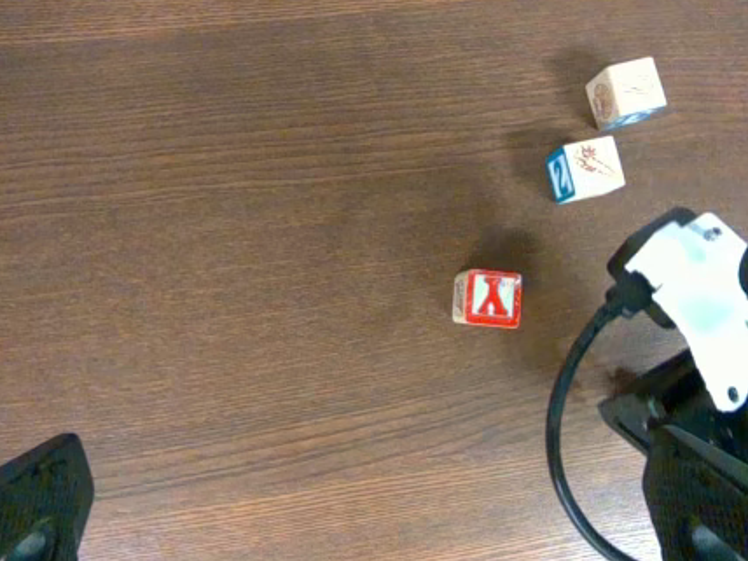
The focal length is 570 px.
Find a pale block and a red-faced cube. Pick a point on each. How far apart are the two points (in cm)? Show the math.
Pale block: pixel (624, 88), depth ≈ 32.9 cm
Red-faced cube: pixel (488, 289), depth ≈ 31.2 cm
Difference in the image plane ≈ 14.3 cm
Depth difference = 32.9 - 31.2 = 1.7 cm
Distance = sqrt(difference in the image plane^2 + depth difference^2) = sqrt(14.3^2 + 1.7^2) = 14.4 cm
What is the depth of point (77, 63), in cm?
33.9
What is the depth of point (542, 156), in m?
0.35
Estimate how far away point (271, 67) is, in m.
0.35
